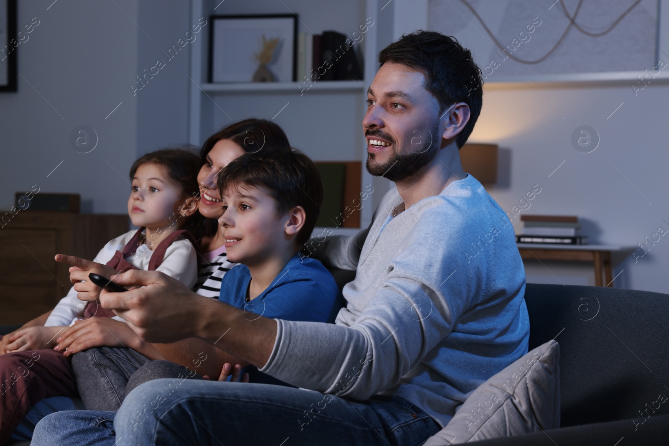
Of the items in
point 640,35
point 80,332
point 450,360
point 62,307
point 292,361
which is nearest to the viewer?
point 292,361

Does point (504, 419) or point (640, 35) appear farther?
point (640, 35)

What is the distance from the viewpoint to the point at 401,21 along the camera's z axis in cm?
339

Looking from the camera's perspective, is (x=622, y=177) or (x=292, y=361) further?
(x=622, y=177)

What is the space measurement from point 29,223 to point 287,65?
5.40 ft

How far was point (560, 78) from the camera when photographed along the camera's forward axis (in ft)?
11.0

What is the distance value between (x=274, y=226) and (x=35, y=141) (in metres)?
2.14

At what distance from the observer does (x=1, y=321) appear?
8.93 ft

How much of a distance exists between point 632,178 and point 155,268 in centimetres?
283

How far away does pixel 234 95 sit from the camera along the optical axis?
3.74 m

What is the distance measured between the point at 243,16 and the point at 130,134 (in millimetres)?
1110

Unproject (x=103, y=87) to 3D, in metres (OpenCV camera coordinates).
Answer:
(-1.12, -0.66, 2.97)

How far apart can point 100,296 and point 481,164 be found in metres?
2.87

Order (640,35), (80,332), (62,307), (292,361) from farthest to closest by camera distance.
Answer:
(640,35), (62,307), (80,332), (292,361)

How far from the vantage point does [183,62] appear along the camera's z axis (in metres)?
3.47

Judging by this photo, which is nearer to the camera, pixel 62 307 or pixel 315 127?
pixel 62 307

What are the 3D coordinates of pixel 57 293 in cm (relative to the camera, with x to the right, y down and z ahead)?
(-121, 31, 268)

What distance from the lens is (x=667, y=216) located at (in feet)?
11.1

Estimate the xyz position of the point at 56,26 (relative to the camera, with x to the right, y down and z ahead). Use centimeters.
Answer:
(-136, -96, 300)

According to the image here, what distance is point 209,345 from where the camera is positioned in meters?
1.24

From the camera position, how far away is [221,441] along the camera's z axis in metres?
0.86

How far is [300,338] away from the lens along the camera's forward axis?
2.76 feet

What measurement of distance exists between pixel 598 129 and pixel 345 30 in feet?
5.12
